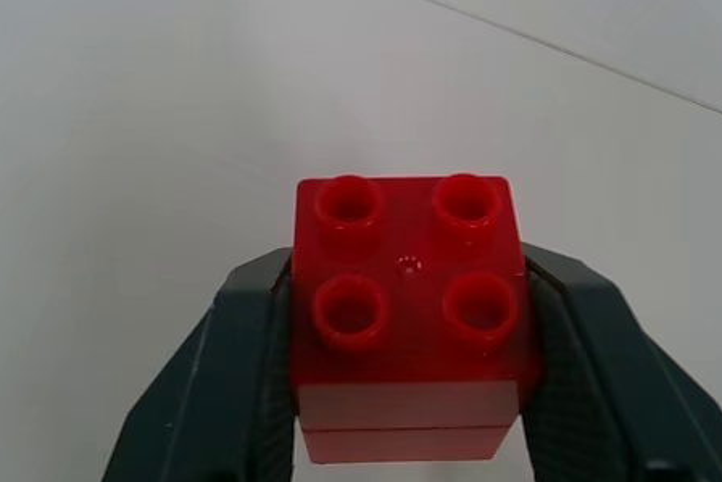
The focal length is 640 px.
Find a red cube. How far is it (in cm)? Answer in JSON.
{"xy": [410, 315], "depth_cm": 7.8}
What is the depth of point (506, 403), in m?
0.08
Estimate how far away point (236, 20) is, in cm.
21.1
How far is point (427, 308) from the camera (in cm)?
7.8
